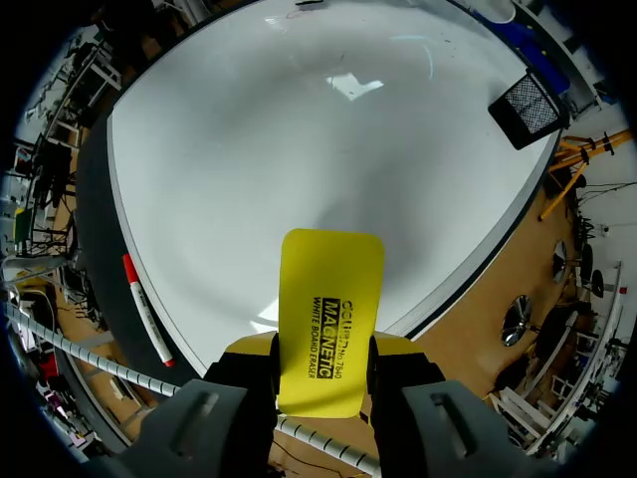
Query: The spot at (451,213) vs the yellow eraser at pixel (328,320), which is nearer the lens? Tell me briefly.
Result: the yellow eraser at pixel (328,320)
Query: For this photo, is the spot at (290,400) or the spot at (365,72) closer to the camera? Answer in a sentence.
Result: That's the spot at (290,400).
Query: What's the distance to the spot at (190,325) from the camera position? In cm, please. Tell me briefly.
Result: 17.0 cm or so.
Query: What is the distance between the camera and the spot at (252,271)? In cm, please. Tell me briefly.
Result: 17.1 cm from the camera.
